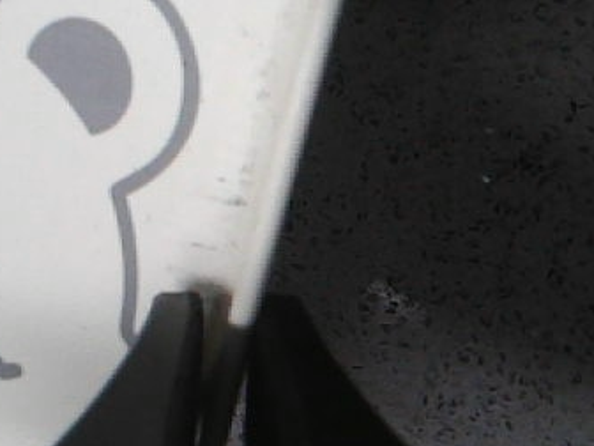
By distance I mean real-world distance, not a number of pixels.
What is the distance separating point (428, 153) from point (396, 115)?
1.2 cm

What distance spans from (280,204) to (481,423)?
0.412 feet

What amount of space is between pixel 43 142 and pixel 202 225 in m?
0.026

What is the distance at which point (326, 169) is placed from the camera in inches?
8.53

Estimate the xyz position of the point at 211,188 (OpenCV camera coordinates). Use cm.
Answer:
(-1.2, -0.5, 11.7)

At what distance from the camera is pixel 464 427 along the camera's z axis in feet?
0.731

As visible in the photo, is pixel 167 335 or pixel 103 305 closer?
pixel 167 335

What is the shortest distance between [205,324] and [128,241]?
0.052ft

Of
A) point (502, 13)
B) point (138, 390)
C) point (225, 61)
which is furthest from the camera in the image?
point (502, 13)

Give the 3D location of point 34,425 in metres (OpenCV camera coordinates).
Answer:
(-0.041, 0.031, 0.137)

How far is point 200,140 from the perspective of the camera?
0.116 meters

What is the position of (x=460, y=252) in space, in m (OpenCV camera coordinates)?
(0.039, 0.007, 0.213)

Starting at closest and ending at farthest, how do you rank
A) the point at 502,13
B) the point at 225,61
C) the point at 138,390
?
the point at 138,390, the point at 225,61, the point at 502,13

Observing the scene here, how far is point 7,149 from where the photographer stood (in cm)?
12.4

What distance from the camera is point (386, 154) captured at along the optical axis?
0.212 meters

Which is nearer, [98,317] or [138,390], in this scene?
[138,390]

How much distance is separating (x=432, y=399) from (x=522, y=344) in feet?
0.087

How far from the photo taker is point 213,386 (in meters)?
0.117

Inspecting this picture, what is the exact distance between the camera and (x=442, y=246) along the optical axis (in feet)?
0.700

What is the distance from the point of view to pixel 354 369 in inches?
8.92

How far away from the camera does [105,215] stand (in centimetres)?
12.2

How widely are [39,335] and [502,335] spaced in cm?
12.1
